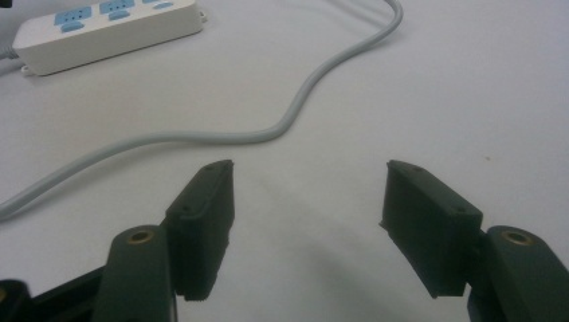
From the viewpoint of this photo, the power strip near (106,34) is 268mm away.
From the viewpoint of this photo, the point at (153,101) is 231mm away.
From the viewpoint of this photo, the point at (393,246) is 138mm away.
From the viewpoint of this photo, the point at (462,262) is 70mm away.
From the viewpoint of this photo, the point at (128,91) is 242mm away.
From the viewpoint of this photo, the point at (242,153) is 185mm away.
